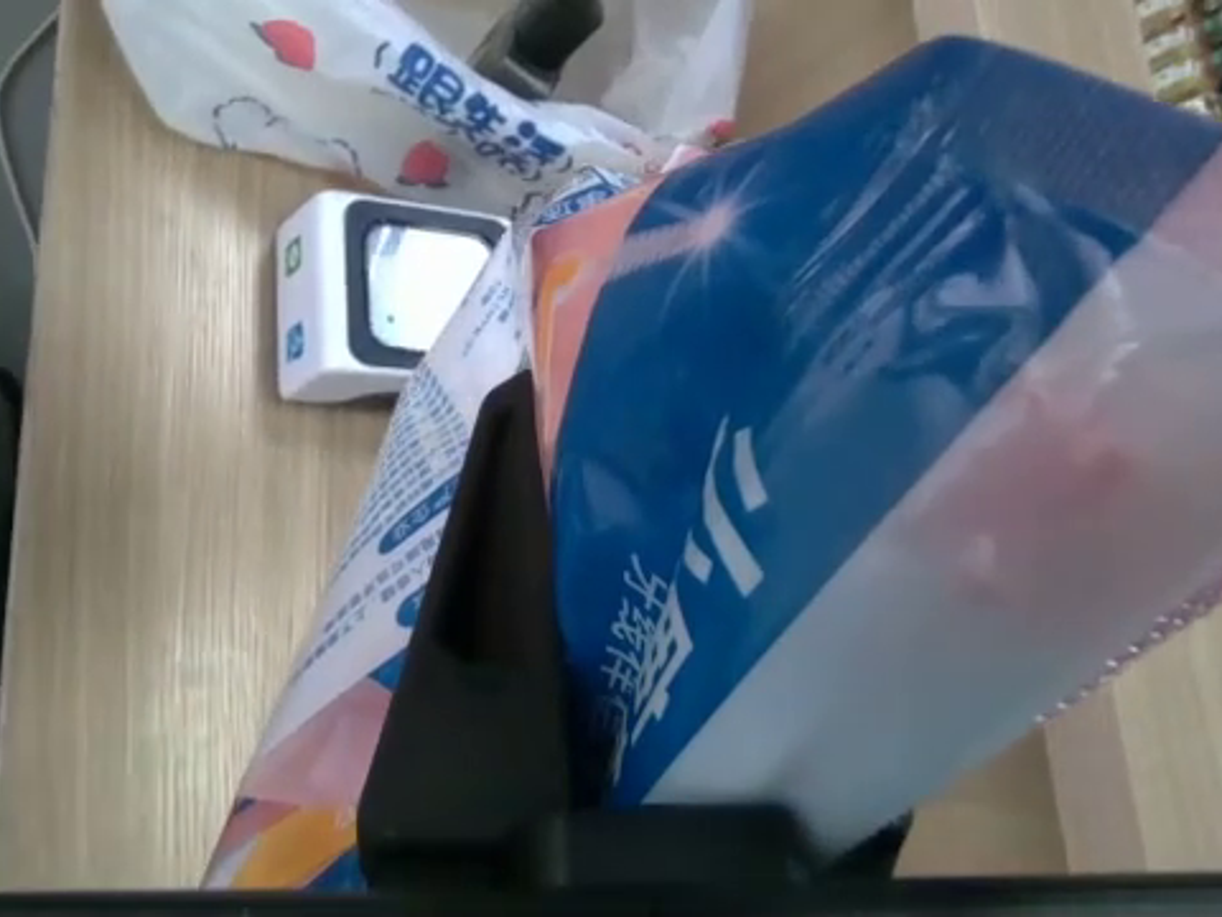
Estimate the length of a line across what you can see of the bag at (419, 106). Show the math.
Real size ≈ 30.3 cm
Opposite edges: (154, 106), (731, 106)
Size in pixels = 731 - 154 = 577 px
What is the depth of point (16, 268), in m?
1.000
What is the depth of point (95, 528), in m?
0.353
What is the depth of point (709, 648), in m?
0.062
